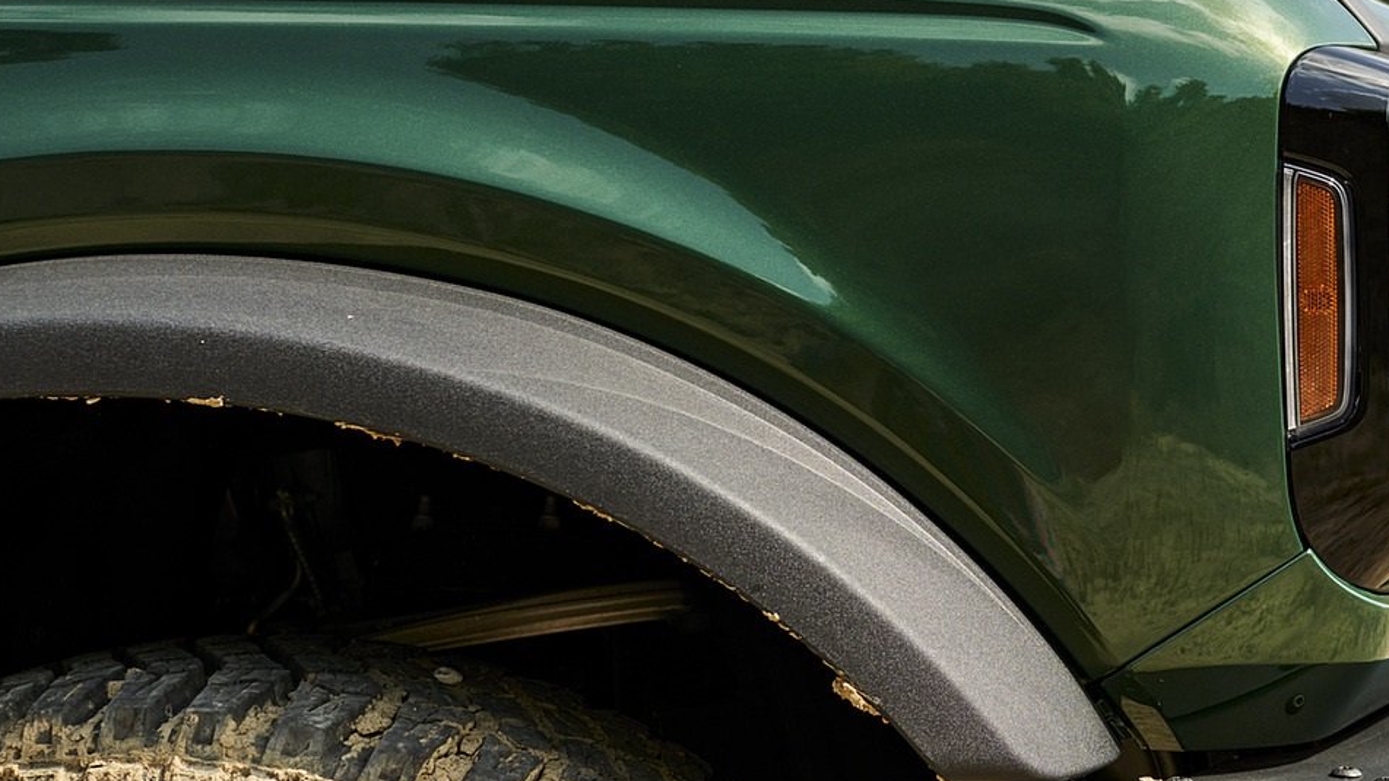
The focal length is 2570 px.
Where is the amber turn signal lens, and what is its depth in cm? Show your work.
Pixel: (1316, 299)
Endpoints: (1316, 180), (1316, 421)
Span in pixels = 421 - 180 = 241 px
Physical span: about 11.8 cm
Depth = focal length * physical span / span in pixels = 2570 * 11.8 / 241 = 125.8 cm
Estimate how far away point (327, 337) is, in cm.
118.6
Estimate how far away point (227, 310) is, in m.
1.192
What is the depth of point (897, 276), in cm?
121.4
